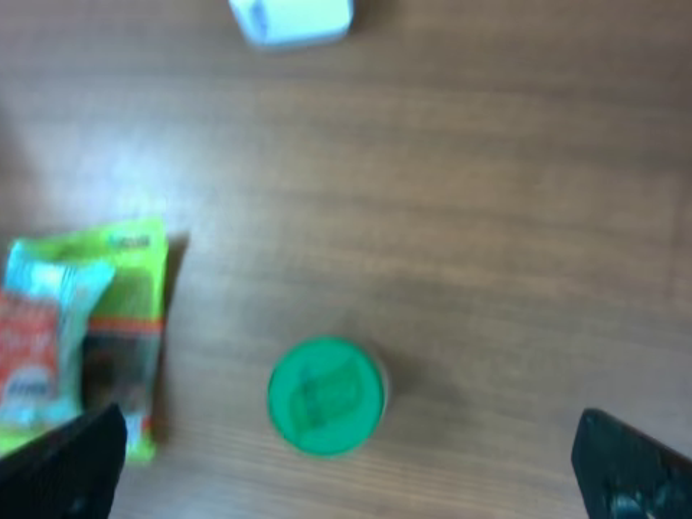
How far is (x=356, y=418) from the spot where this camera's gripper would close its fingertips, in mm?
169

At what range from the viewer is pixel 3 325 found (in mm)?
298

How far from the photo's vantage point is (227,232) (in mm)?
376

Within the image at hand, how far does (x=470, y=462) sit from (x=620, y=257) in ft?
0.583

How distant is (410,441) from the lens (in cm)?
32.9

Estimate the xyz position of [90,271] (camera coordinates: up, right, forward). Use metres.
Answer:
(-0.009, -0.192, 0.351)

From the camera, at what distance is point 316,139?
37.7cm

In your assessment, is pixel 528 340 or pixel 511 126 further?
pixel 511 126

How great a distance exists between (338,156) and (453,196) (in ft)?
0.314

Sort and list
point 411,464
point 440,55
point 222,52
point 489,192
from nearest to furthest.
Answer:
point 411,464 → point 489,192 → point 440,55 → point 222,52

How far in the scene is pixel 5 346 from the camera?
11.61 inches

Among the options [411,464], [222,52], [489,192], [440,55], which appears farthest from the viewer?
[222,52]

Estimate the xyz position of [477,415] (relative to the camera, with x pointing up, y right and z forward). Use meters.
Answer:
(-0.109, 0.092, 0.325)

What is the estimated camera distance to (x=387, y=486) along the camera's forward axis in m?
0.326

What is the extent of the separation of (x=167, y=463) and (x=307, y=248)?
194 millimetres

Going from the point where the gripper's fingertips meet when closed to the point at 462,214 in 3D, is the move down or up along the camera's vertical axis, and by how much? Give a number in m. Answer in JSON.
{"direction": "up", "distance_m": 0.069}

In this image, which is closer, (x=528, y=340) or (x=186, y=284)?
(x=528, y=340)

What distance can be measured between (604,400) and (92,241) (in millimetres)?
395

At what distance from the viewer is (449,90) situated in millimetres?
367

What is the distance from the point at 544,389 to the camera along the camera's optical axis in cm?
32.1

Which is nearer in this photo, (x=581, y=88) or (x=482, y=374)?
(x=482, y=374)

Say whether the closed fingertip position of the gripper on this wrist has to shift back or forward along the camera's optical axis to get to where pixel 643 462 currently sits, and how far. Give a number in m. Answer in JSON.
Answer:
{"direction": "back", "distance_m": 0.023}

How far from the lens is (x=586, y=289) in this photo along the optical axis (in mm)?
327

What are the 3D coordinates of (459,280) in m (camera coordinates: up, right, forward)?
(-0.015, 0.083, 0.341)

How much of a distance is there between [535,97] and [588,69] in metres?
0.045

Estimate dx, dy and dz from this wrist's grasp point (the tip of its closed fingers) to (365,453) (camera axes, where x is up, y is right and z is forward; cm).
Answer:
(-10.3, 1.4, 23.7)

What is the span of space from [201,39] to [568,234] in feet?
1.133
